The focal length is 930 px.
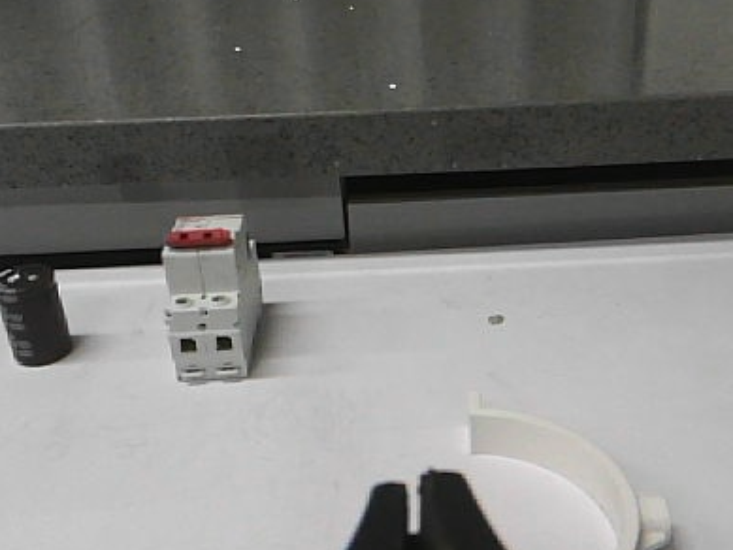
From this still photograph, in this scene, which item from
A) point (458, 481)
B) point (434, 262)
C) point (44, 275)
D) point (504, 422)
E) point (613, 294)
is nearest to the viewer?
point (458, 481)

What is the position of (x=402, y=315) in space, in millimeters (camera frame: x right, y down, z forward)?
(20, 23, 518)

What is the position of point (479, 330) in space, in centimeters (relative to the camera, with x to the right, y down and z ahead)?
(6.1, 3.0, 49.8)

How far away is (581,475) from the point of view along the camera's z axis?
37.6 centimetres

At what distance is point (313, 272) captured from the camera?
57.2 centimetres

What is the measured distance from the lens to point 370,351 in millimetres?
486

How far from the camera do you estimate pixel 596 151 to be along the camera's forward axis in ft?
1.770

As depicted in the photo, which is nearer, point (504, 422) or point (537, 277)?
point (504, 422)

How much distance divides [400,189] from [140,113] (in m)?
0.161

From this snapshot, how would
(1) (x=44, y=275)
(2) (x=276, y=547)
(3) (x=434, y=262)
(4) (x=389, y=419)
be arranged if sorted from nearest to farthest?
(2) (x=276, y=547)
(4) (x=389, y=419)
(1) (x=44, y=275)
(3) (x=434, y=262)

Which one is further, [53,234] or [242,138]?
[53,234]

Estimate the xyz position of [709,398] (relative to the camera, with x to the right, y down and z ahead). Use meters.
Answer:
(0.161, 0.058, 0.429)

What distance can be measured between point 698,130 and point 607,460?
0.249m

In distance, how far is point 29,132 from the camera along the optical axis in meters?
0.541

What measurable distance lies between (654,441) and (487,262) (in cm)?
19.0

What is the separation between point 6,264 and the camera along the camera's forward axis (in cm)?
59.9

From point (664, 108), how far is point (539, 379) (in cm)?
18.4

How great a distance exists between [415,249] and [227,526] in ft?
0.866

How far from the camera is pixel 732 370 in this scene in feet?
1.470

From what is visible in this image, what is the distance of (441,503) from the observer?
0.104 metres

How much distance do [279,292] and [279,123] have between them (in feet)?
0.322

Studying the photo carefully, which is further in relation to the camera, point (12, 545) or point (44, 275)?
point (44, 275)

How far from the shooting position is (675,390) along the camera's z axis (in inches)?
17.20
